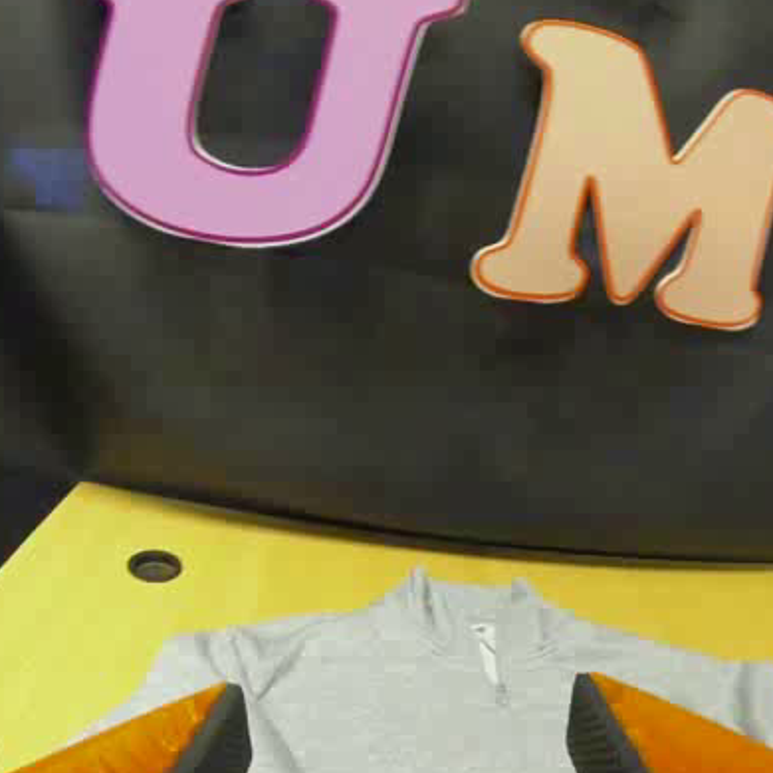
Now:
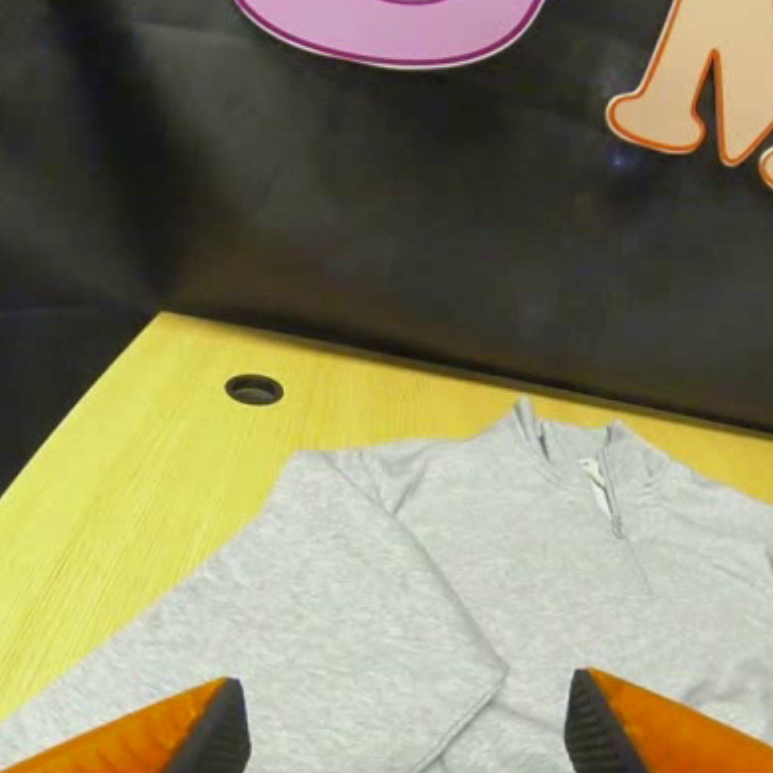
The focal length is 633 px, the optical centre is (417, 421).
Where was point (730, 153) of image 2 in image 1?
[620, 291]
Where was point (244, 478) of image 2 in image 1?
[132, 654]
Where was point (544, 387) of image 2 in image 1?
[456, 545]
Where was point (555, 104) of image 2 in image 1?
[422, 263]
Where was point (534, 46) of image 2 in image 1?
[386, 206]
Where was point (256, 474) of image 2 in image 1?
[142, 651]
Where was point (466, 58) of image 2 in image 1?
[315, 230]
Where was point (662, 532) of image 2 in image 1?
[551, 698]
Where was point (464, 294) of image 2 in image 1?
[356, 459]
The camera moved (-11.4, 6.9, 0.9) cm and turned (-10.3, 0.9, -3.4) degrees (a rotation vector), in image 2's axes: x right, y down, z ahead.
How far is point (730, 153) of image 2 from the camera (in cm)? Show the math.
In image 1: (620, 291)
Lens distortion: too large to triangulate
Depth ≈ 50.4 cm
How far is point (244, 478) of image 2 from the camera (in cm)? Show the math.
In image 1: (132, 654)
Lens distortion: too large to triangulate
Depth ≈ 43.3 cm
